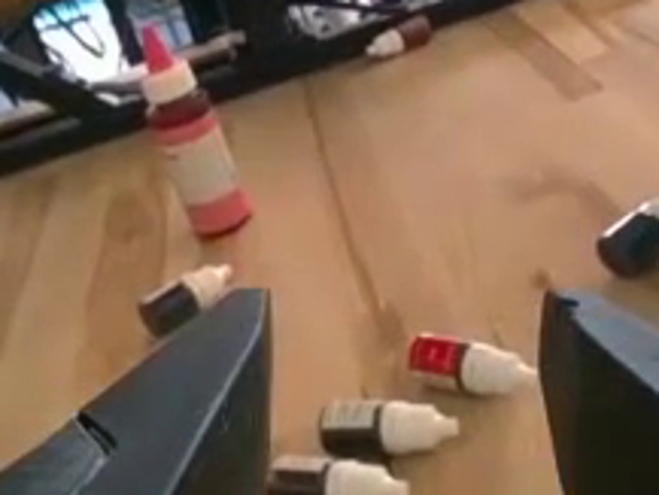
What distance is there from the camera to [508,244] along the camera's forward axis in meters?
0.45

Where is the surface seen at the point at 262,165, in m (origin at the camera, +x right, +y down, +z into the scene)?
(-0.042, -0.052, 0.620)

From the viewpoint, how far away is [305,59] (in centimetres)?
74.5

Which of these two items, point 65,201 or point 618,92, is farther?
point 65,201

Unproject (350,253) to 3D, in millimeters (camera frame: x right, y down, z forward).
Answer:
(11, 2, 487)

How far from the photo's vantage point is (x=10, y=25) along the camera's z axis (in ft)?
5.92

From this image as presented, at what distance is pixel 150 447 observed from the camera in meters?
0.07

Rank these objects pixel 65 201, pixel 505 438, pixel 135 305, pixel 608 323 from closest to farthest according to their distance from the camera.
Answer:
pixel 608 323
pixel 505 438
pixel 135 305
pixel 65 201

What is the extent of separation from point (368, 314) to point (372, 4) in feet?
1.32

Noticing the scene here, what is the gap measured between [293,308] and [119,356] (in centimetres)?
8.5

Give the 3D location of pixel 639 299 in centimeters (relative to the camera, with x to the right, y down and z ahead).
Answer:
(12.0, 1.9, 38.5)

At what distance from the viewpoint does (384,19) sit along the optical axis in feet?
2.44

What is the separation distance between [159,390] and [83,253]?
1.715 ft

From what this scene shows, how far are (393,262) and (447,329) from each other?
0.07 metres

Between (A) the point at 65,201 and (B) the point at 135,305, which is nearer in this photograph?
(B) the point at 135,305

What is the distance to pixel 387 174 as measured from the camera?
0.55 metres

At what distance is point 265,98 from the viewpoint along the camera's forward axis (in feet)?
2.39

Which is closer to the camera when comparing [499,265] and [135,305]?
[499,265]

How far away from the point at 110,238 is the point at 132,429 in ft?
1.74

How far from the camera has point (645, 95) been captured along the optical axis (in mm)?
533

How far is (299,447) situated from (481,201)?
17.4 cm

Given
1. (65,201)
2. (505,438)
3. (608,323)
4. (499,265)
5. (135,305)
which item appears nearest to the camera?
(608,323)

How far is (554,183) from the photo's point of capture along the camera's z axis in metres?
0.48
